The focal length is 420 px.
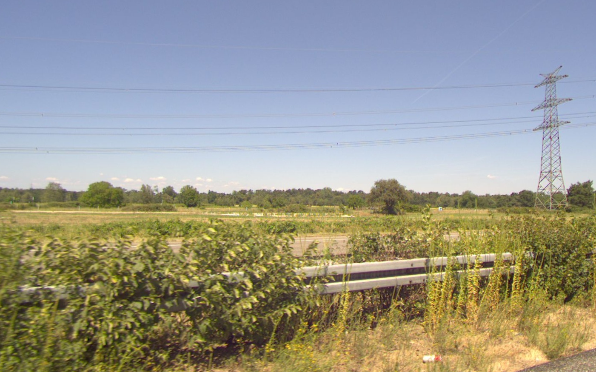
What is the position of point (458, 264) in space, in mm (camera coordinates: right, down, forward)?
(2110, 988, 5373)

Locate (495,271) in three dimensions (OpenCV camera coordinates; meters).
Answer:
(2.69, 1.12, 5.55)

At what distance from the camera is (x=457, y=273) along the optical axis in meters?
5.28

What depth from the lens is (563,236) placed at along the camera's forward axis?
6.23 m

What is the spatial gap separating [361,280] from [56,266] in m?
2.91

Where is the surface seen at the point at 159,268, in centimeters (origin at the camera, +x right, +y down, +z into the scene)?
(-116, 67, 357)

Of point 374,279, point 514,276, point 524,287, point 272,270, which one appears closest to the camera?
point 272,270

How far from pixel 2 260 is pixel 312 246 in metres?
2.96

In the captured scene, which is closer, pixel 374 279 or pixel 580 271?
pixel 374 279

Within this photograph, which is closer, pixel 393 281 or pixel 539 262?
pixel 393 281

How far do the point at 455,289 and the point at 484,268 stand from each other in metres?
0.55

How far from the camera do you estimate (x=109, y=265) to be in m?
3.59

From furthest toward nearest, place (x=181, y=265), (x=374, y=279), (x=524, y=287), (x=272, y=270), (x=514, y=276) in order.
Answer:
(x=524, y=287) → (x=514, y=276) → (x=374, y=279) → (x=272, y=270) → (x=181, y=265)

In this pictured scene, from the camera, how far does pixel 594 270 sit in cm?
640

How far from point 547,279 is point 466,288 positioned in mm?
1753

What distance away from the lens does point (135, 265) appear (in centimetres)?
345

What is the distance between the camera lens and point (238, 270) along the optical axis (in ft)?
12.8

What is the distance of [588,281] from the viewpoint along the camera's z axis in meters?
6.40

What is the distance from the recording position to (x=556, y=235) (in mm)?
5847

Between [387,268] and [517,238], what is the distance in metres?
2.67

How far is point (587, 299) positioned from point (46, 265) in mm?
7017

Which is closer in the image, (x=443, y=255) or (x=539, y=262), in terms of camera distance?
(x=443, y=255)

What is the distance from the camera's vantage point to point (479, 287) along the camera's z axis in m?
5.57
